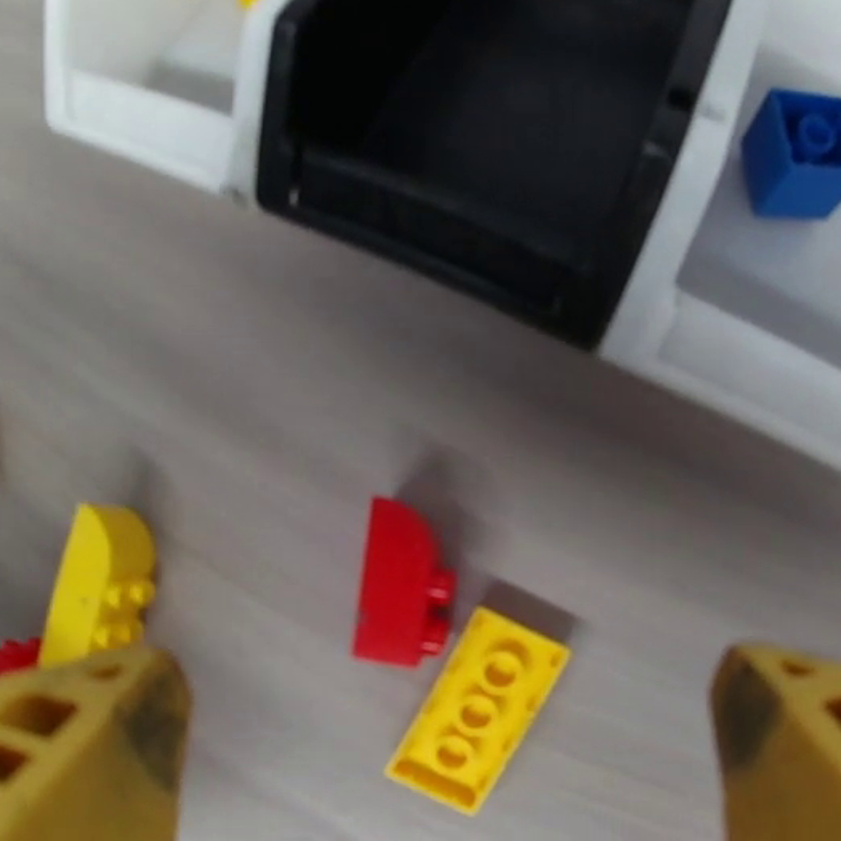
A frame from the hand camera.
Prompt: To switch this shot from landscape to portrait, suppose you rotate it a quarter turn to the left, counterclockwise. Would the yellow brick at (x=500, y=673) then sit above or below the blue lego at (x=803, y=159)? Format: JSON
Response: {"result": "below"}

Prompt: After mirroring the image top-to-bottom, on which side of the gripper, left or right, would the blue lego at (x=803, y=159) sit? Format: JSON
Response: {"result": "right"}

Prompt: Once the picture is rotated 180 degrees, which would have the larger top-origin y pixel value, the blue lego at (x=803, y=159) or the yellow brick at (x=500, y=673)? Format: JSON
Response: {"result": "the blue lego"}

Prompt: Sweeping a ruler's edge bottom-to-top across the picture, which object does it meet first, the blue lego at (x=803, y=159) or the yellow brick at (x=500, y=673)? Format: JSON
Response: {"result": "the yellow brick"}

